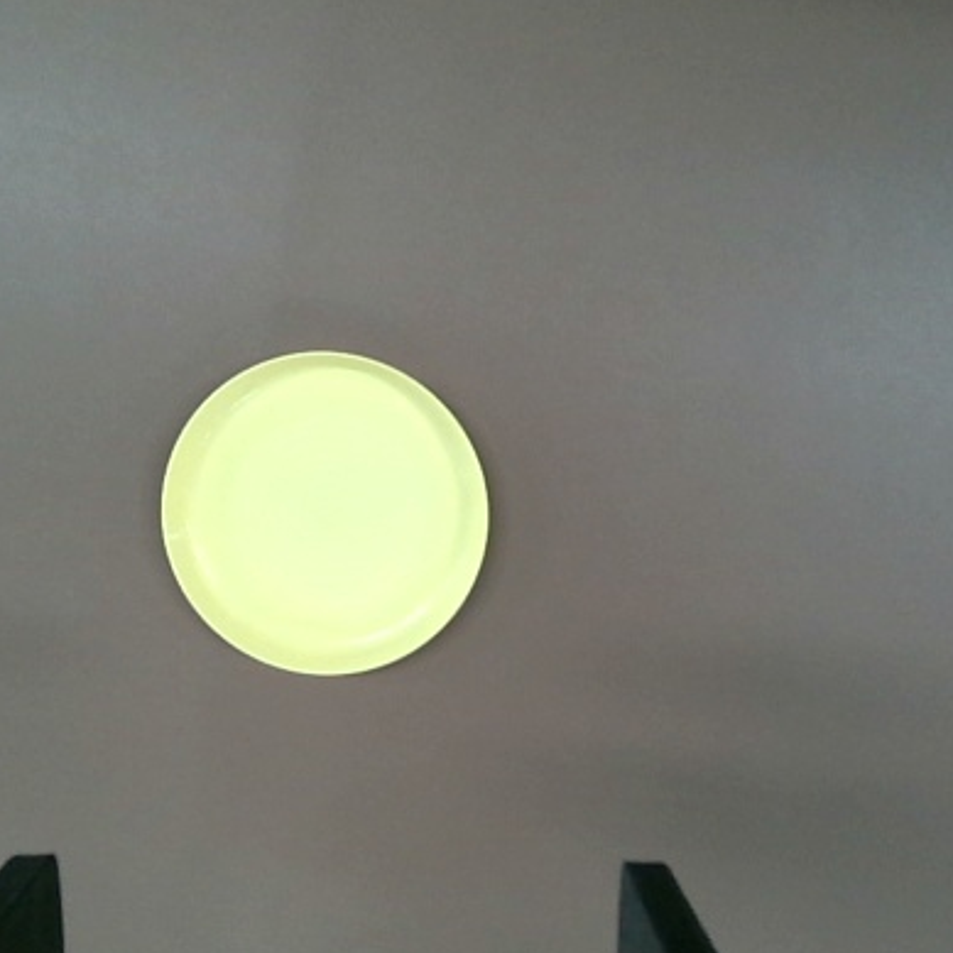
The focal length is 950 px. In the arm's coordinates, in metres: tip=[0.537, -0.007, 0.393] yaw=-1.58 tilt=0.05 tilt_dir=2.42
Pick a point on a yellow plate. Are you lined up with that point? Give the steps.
Yellow plate: at (324, 513)
Going straight down, the gripper lands at: (410, 538)
Error right in the image ≈ -0.049 m
Error up in the image ≈ 0.016 m
Image right, in the arm's axes = (cos(yaw), sin(yaw)) = (cos(-1.58), sin(-1.58)) = (-0.009, -1.000)
Image up, in the arm's axes = (-sin(yaw), cos(yaw)) = (1.000, -0.009)
Move = error right · image right + error up · image up = -0.049 · (-0.009, -1.000) + 0.016 · (1.000, -0.009) = (0.016, 0.049) m
Target = tip + move = (0.537, -0.007) + (0.016, 0.049) = (0.553, 0.042) m
Distance to move = √(0.016² + 0.049²) = 0.052 m
Lined up (within 0.02 m)? 0.052 ≥ 0.02, so no
